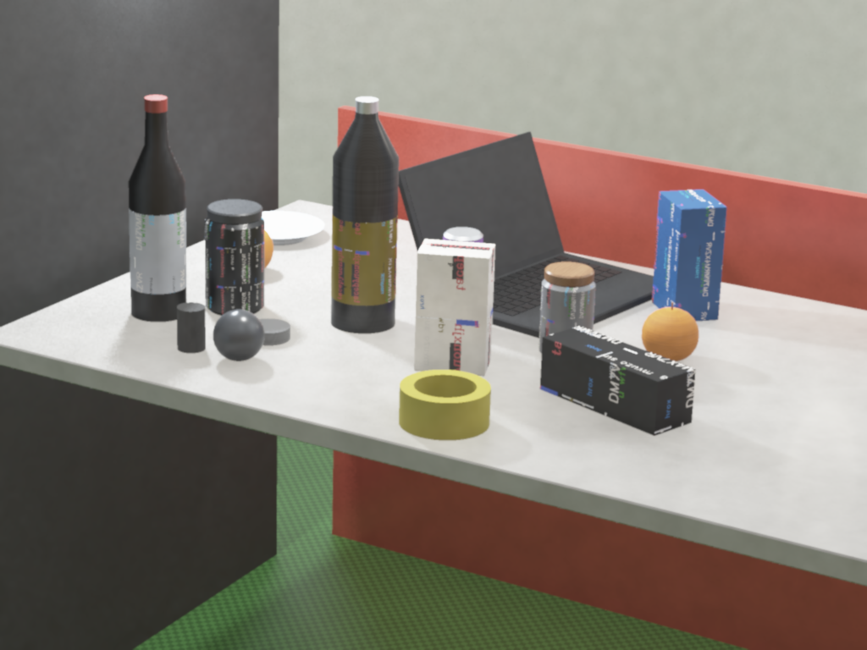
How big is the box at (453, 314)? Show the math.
Physical size ≈ 16.3 cm
Edge pixels: (451, 369), (456, 241)
Size in the image = √((456 − 451)² + (369 − 241)²) = 128 px
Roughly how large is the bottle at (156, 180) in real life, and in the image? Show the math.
Physical size ≈ 30.8 cm
Edge pixels: (156, 95), (158, 321)
Size in the image = √((158 − 156)² + (321 − 95)²) = 226 px
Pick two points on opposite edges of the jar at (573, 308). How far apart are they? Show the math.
Physical size ≈ 6.8 cm
Edge pixels: (541, 307), (594, 309)
Size in the image = √((594 − 541)² + (309 − 307)²) = 53 px
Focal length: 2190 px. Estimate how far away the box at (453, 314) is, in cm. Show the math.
Depth = focal length × physical size ÷ size in the image = 2190 × 16.3 ÷ 128 = 278.9 cm
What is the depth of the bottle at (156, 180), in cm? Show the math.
Depth = focal length × physical size ÷ size in the image = 2190 × 30.8 ÷ 226 = 298.5 cm
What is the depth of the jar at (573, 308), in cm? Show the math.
Depth = focal length × physical size ÷ size in the image = 2190 × 6.8 ÷ 53 = 281.0 cm
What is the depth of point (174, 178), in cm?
289.8
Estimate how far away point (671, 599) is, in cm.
353.1
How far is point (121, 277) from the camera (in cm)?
312.2
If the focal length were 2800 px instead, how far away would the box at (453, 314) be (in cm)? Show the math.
Depth = focal length × physical size ÷ size in the image = 2800 × 16.3 ÷ 128 = 356.6 cm
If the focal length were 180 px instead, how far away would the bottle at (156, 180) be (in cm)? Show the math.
Depth = focal length × physical size ÷ size in the image = 180 × 30.8 ÷ 226 = 24.5 cm
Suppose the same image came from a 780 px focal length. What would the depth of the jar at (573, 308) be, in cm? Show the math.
Depth = focal length × physical size ÷ size in the image = 780 × 6.8 ÷ 53 = 100.1 cm
